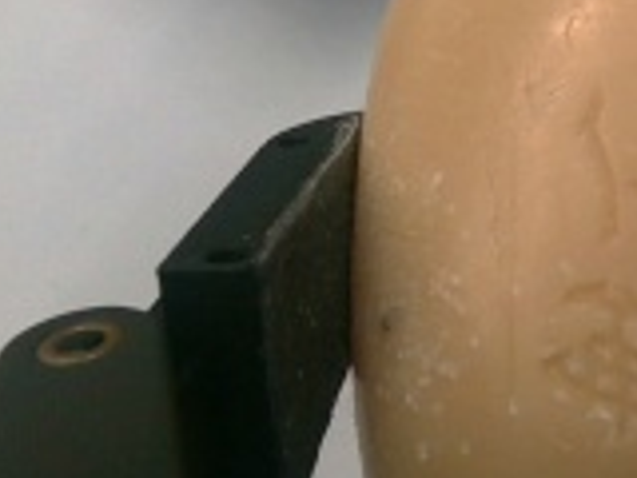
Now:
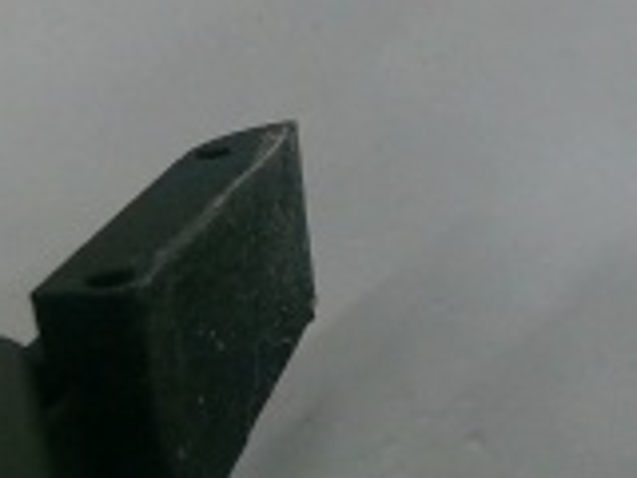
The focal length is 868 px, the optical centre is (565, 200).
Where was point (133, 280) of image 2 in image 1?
on the gripper
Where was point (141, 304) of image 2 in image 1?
on the gripper
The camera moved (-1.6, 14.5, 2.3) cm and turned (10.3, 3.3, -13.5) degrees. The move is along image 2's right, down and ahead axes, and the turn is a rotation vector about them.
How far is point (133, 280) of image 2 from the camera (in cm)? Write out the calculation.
Match in image 1: it moves with the camera, so can't triangulate
Estimated depth ~ 7.0 cm
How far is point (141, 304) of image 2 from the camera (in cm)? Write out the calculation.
Match in image 1: it moves with the camera, so can't triangulate
Estimated depth ~ 6.8 cm
